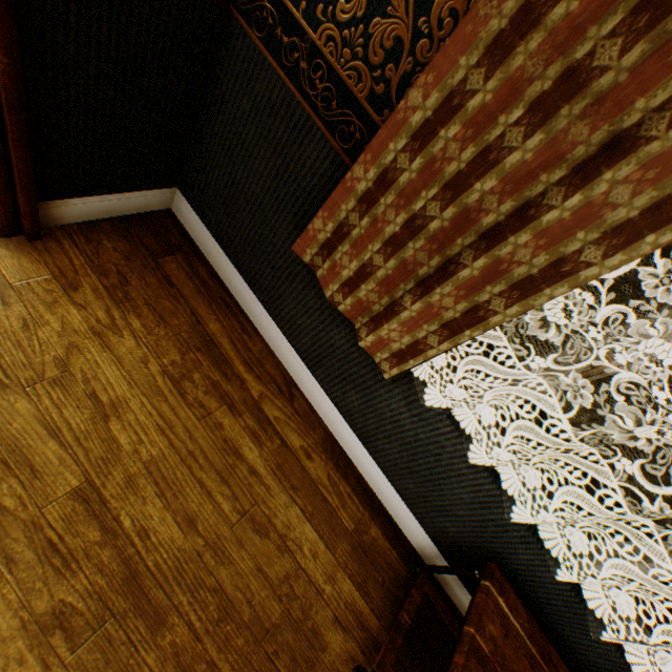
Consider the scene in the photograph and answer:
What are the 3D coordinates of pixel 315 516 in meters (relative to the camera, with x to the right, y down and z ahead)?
(-0.11, 0.95, 1.76)

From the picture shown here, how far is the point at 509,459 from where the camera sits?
153cm

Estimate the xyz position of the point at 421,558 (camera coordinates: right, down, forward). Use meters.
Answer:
(0.51, 1.33, 2.01)

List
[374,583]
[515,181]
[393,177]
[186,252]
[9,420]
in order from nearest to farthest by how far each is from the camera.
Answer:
[515,181], [393,177], [9,420], [374,583], [186,252]

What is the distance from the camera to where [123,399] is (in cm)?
150

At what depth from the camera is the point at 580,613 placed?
149 centimetres

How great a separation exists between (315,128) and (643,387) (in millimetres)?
1640

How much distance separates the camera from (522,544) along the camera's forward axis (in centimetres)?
153

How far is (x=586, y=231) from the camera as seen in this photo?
849 millimetres

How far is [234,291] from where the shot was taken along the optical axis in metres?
2.04

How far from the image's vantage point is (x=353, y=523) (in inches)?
73.4

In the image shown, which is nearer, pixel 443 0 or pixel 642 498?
pixel 443 0

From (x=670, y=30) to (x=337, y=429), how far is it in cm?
188

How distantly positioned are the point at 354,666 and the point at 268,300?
1815mm

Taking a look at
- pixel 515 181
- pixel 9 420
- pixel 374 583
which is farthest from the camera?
pixel 374 583

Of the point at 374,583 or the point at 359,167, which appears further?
the point at 374,583

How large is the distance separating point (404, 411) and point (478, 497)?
1.69 feet

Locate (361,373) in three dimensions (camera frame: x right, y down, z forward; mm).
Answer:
(130, 188, 1692)

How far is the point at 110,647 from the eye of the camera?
117 centimetres

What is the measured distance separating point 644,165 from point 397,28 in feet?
2.56

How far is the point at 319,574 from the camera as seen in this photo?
1.65m

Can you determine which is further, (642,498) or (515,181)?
(642,498)

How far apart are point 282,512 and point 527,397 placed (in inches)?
49.6
